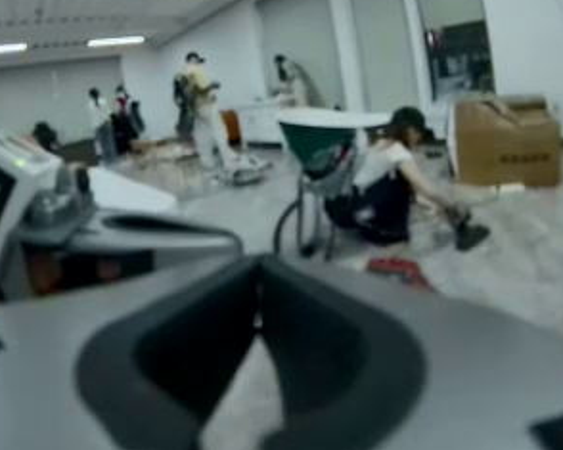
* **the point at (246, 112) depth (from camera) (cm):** 431.7
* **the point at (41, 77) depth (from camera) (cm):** 425.1
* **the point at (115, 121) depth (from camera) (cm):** 519.7
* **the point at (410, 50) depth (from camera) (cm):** 283.5
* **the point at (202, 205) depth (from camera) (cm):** 269.1
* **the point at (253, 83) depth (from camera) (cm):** 444.3
